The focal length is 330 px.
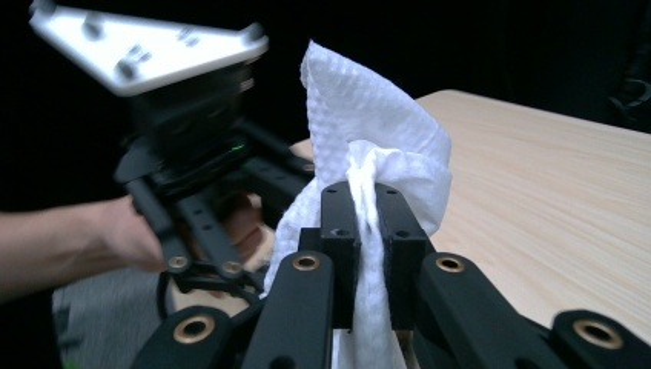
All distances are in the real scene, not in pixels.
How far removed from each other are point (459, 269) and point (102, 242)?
0.24 m

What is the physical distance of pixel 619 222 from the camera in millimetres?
313

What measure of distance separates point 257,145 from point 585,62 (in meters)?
1.72

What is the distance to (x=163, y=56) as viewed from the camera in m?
0.13

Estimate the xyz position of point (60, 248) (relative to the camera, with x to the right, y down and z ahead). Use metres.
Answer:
(-0.189, 0.046, 0.237)

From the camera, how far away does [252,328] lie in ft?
0.21

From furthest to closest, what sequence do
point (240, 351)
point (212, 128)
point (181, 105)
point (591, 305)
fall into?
point (591, 305) > point (212, 128) > point (181, 105) > point (240, 351)

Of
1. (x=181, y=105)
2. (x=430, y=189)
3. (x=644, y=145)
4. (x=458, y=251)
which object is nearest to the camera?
(x=430, y=189)

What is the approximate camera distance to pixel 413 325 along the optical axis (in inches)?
2.94

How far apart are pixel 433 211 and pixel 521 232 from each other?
25.8cm

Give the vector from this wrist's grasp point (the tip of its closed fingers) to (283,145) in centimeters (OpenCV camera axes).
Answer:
(-3.2, -2.8, 7.3)

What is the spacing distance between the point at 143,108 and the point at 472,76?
4.614 ft

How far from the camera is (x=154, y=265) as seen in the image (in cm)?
20.3

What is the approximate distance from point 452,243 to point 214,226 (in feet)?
0.82

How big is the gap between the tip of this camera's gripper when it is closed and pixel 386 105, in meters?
0.04

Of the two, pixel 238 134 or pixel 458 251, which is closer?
pixel 238 134

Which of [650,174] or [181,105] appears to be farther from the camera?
[650,174]

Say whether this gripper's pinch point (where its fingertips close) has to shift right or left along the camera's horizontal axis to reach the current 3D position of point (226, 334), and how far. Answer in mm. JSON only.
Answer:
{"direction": "left", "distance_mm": 25}

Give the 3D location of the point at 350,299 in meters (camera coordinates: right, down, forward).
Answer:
(0.006, 0.026, 0.076)

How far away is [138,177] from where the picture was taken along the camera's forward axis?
157 millimetres

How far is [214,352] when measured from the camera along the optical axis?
1.94 inches

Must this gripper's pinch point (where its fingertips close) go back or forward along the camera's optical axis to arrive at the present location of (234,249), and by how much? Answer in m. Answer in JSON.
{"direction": "forward", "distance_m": 0.030}

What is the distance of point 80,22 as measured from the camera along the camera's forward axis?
13.2 cm

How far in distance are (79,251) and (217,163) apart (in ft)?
0.50

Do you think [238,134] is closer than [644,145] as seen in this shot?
Yes

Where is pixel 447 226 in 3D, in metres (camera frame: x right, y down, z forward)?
(0.126, 0.044, 0.344)

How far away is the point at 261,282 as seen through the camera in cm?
13.5
